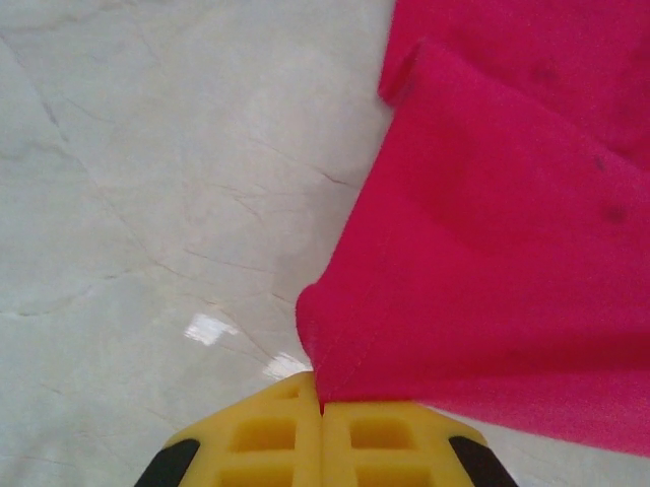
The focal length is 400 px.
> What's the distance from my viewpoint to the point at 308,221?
It's roughly 16.0 cm from the lens.
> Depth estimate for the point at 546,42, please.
Roughly 15.2 cm from the viewpoint.
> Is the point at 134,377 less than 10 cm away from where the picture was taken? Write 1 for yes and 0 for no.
0
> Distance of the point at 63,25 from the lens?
Its depth is about 15.5 cm.
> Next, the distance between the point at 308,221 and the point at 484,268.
Looks like 7.0 cm.
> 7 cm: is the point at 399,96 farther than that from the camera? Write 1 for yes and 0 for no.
1
